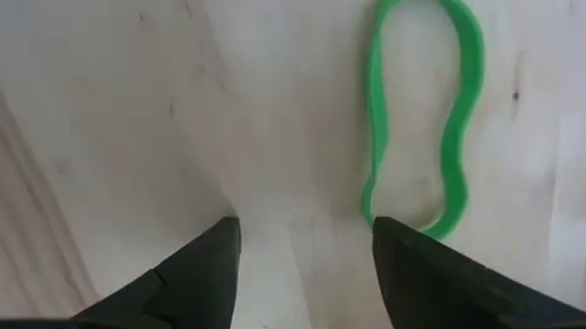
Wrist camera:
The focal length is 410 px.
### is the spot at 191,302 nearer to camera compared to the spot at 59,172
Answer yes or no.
yes

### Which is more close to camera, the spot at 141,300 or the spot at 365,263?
the spot at 141,300

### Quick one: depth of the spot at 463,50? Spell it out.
ten centimetres

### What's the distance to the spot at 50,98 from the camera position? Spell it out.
eight centimetres

